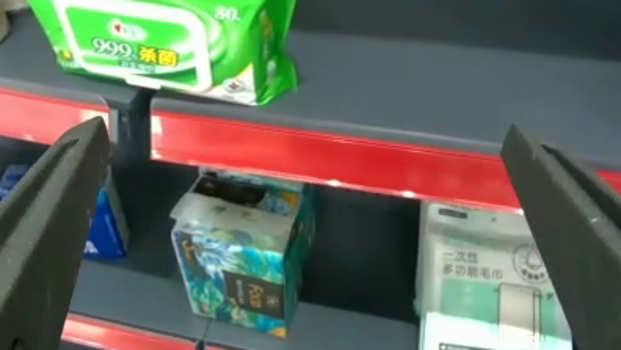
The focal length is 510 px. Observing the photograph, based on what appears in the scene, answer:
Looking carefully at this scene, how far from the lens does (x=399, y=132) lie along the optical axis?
0.378 metres

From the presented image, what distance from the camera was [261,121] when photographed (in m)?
0.385

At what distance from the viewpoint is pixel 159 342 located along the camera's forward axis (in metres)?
0.682

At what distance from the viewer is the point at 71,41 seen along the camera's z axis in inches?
14.80

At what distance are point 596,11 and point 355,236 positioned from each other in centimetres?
44.1

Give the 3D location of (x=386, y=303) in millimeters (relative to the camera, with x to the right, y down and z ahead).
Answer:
(103, 179, 743)

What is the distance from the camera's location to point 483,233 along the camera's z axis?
2.304 ft

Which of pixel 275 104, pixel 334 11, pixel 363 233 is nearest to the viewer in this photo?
pixel 275 104

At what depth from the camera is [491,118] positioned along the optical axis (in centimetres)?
39.7

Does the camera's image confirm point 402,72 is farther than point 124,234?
No

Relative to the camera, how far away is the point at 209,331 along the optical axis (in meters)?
0.685

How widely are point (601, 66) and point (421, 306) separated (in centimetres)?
36.2

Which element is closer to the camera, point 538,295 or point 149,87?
point 149,87

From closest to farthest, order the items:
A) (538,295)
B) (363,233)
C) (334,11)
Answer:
(334,11) < (538,295) < (363,233)

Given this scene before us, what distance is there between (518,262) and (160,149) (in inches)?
19.28

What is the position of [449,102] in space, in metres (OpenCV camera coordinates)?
(0.105, -0.056, 0.410)

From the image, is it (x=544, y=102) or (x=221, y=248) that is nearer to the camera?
(x=544, y=102)

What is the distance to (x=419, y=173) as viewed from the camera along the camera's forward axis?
377 mm

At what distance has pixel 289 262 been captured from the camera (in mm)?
601

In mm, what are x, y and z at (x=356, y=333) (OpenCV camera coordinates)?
(59, 210, 707)

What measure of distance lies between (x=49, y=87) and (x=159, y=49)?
11.4 cm

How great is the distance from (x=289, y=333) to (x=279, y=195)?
0.201 meters

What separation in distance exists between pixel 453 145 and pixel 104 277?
571mm
